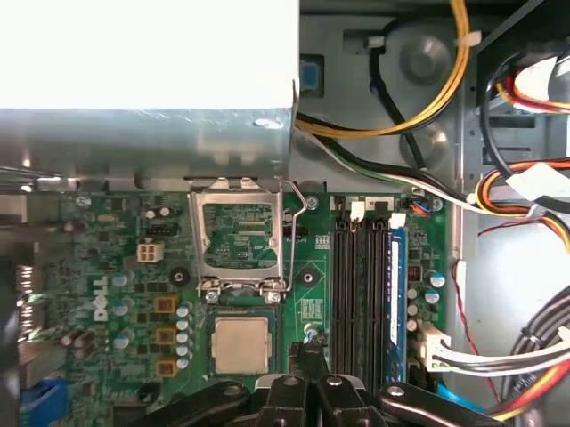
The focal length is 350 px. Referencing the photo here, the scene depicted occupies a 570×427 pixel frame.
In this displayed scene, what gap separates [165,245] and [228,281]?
4.4 centimetres

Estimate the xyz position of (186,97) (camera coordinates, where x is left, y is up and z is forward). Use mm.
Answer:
(17, 22, 63)

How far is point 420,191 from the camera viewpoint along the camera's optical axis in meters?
0.205

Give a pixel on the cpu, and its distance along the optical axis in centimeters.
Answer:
(239,345), 20.1 centimeters

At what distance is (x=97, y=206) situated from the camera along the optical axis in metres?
0.206

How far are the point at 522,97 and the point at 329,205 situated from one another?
4.11 inches

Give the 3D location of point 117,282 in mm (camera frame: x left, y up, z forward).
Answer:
(96, -37, 201)

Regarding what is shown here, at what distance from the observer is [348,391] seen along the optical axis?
97 millimetres

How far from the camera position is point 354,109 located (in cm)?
21.5

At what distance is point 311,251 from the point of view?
206mm

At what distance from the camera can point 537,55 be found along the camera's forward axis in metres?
0.142

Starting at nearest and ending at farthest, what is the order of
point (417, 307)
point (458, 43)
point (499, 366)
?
1. point (458, 43)
2. point (499, 366)
3. point (417, 307)

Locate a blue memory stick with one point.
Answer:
(398, 285)

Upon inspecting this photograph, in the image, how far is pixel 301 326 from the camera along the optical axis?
20.7 centimetres

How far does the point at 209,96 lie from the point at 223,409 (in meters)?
0.076

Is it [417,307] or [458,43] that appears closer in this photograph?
[458,43]

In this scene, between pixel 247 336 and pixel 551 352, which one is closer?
pixel 551 352

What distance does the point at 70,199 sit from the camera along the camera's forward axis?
0.673 feet
